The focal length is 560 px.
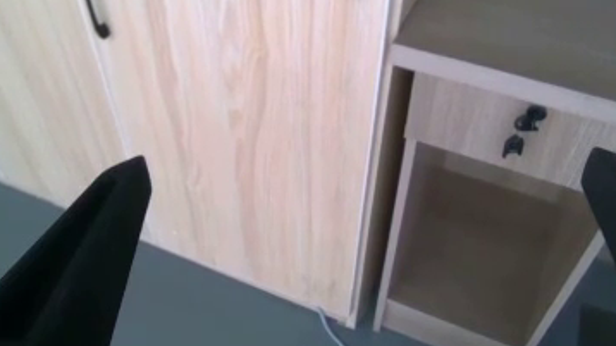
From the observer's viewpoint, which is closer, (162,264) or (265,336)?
(265,336)

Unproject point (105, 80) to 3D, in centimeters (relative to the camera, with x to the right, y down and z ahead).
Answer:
(-31.0, -14.0, 86.7)

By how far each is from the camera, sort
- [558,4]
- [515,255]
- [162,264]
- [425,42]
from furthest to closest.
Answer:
[162,264] → [515,255] → [558,4] → [425,42]

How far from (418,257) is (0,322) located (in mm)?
1066

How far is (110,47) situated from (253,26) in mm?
248

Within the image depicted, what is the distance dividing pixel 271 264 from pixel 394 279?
0.232 m

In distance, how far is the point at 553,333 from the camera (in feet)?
3.663

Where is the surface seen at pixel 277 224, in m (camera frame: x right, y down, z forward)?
(-0.051, 0.090, 0.949)

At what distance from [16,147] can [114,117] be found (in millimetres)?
327

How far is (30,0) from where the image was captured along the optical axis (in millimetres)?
819

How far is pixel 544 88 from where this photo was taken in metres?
0.605

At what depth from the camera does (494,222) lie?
1156mm

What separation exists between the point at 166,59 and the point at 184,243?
43.7 cm

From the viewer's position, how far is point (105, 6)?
0.767 metres

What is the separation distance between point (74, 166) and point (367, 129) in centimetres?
62.6

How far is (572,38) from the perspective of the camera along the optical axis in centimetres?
65.9

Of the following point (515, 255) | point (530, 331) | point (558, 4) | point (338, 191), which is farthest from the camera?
point (515, 255)

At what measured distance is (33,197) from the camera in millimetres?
1319

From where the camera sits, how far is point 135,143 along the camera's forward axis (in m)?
0.947

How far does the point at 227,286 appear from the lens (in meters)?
1.190

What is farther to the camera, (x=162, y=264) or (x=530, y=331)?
(x=162, y=264)

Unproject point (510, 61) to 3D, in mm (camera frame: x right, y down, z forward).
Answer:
(225, -123, 628)
